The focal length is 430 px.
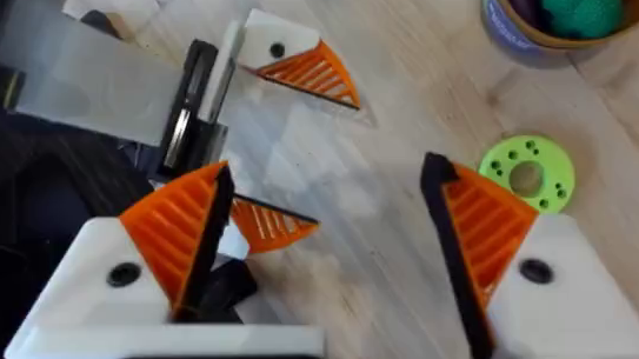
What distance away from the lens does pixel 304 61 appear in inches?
12.28

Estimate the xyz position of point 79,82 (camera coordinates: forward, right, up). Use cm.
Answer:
(23.7, -13.3, 5.4)

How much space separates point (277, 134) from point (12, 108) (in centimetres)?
30.1

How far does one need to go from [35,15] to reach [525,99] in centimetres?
43.6

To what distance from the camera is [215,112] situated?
0.30 metres

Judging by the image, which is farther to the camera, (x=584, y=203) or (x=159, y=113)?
(x=584, y=203)

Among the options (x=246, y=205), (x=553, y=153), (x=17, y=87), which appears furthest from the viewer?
(x=553, y=153)

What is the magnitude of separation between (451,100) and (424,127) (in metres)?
0.04

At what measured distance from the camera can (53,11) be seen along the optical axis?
0.706 feet

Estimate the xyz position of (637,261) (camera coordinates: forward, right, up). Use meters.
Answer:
(0.445, 0.326, -0.085)

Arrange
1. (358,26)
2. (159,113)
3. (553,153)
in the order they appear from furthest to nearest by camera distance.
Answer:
(358,26)
(553,153)
(159,113)

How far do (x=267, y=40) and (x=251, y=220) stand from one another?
0.13m

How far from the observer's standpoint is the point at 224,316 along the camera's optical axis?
1.473 ft

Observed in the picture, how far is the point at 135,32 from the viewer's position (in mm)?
511

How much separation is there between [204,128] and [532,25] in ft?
1.00

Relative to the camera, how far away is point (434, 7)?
0.47 m

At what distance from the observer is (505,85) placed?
1.505ft

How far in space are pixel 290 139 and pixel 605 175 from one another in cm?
33.6

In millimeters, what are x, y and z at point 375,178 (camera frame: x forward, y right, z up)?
(479, 63, 2)

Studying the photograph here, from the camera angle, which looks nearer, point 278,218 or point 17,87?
point 17,87

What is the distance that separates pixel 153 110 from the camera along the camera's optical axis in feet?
0.93

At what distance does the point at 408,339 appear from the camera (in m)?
0.48

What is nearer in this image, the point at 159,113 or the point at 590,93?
the point at 159,113
